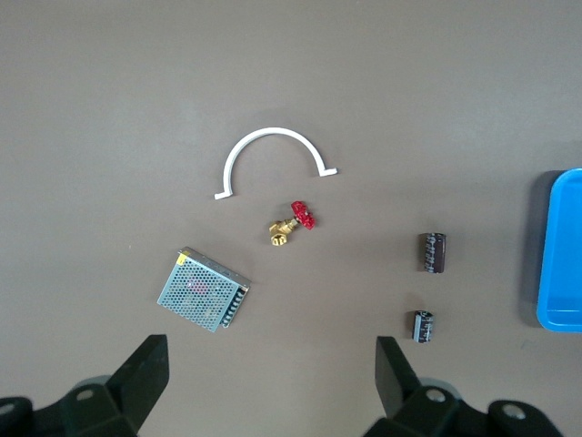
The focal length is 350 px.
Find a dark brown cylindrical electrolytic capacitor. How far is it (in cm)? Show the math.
Pixel: (435, 246)
Opposite edges: (433, 272), (436, 233)
Size in pixels = √((436 - 433)² + (272 - 233)²) = 39 px
Real size ≈ 6.3 cm
Distance from the camera = focal length × real size / size in pixels = 350 × 6.3 / 39 = 56.5 cm
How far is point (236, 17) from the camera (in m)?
0.544
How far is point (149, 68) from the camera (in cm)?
56.2
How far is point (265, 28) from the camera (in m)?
0.544
